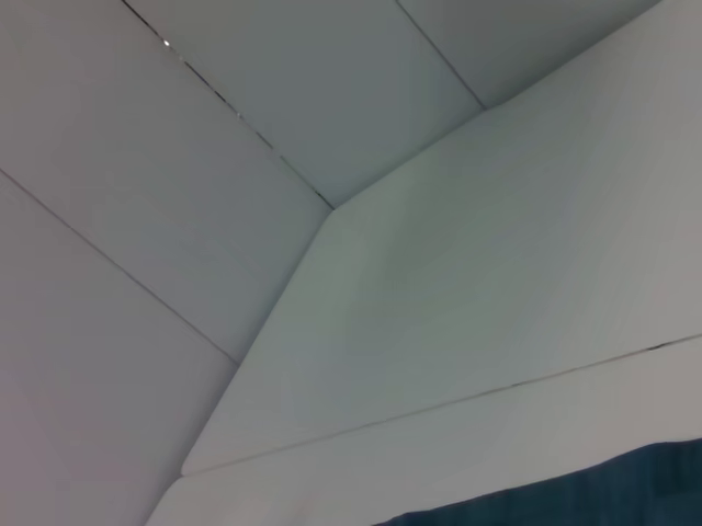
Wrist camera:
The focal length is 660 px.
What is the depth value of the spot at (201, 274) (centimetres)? Somewhere near 103.3 cm.
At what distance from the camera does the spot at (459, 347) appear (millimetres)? Roughly 602 mm.
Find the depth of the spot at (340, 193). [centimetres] Roughly 124.2 cm from the viewpoint.
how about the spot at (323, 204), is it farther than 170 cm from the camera Nope.
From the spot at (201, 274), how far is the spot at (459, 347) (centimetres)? They're about 54.8 cm apart.
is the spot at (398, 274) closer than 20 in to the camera Nope.
